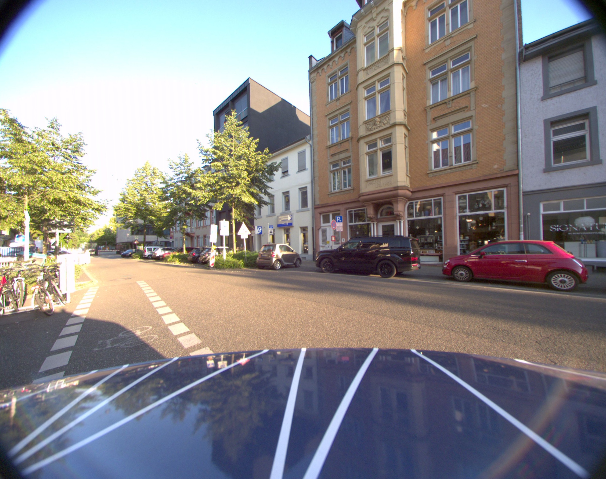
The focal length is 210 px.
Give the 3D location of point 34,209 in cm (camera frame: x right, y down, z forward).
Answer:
(-1070, -126, 845)

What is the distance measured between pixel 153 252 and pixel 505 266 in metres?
31.2

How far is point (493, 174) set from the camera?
1007 cm

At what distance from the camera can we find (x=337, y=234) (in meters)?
16.4

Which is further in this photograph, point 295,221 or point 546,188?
point 295,221

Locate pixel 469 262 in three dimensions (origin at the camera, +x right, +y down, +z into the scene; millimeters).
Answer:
(5825, 737, 7505)

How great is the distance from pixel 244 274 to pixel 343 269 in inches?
206

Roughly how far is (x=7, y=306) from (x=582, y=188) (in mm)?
18605

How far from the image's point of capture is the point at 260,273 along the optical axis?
11.8 m

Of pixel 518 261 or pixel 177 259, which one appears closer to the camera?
pixel 518 261

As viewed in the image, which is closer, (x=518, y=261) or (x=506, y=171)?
(x=518, y=261)

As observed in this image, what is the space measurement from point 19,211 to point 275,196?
50.5ft

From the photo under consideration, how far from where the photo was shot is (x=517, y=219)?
9587mm

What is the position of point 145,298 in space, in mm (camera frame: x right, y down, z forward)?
(-5007, 1777, 6698)

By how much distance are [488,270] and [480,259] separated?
16.6 inches

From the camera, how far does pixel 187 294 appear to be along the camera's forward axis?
7021 millimetres

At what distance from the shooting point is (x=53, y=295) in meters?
5.51

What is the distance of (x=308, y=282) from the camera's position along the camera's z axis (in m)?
8.64

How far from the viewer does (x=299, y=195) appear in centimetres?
1878

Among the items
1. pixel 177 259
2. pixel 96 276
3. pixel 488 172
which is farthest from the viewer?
pixel 177 259

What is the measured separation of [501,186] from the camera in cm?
992

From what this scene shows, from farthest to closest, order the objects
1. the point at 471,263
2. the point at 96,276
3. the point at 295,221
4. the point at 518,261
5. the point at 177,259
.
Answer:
the point at 177,259 → the point at 295,221 → the point at 96,276 → the point at 471,263 → the point at 518,261

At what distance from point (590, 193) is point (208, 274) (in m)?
17.3
